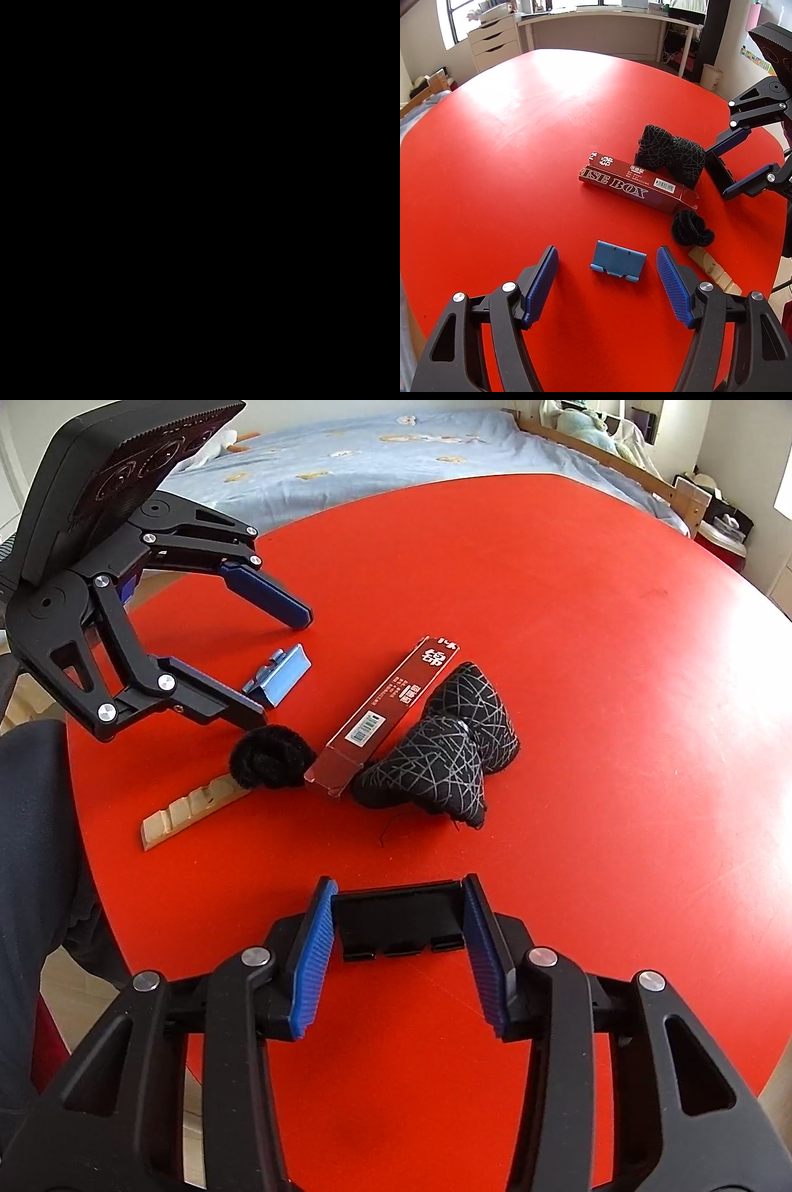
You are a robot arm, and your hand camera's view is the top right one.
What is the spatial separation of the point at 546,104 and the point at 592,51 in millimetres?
1833

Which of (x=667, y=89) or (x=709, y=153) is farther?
(x=667, y=89)

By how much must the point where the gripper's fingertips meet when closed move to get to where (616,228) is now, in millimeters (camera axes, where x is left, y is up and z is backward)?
(-7, 17, -3)

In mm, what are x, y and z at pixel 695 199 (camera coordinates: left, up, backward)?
(-76, -2, -127)

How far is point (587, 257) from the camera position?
12.1 cm

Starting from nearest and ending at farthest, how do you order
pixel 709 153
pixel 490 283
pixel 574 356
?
1. pixel 574 356
2. pixel 490 283
3. pixel 709 153

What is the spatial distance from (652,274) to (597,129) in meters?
0.153

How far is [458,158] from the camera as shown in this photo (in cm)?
18.6

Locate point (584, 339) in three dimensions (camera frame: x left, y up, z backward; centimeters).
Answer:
(0.9, -9.0, -9.2)

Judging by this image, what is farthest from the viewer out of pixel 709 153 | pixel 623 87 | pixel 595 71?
pixel 595 71

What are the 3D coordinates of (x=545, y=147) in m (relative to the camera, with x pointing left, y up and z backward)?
(0.052, 0.049, -0.180)

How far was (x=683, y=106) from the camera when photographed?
221mm

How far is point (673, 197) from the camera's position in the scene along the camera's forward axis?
0.413ft

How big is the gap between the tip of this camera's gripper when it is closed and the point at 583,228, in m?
0.025

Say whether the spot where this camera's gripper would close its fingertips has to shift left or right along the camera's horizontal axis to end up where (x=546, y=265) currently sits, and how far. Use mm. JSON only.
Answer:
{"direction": "left", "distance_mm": 36}

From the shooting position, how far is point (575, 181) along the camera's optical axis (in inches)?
6.13

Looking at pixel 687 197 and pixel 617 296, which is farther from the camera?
pixel 687 197

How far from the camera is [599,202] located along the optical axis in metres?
0.143

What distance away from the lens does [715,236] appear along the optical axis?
0.123m

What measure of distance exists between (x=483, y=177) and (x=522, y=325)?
155 millimetres

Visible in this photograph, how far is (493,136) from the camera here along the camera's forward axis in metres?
0.200

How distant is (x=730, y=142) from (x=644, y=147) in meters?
0.091

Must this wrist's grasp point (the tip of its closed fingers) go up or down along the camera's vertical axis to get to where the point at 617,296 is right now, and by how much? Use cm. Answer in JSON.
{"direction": "down", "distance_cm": 2.4}

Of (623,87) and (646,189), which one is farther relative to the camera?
(623,87)

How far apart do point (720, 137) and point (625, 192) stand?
0.378 ft

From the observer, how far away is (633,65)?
311 mm

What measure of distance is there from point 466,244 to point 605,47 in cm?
205.5
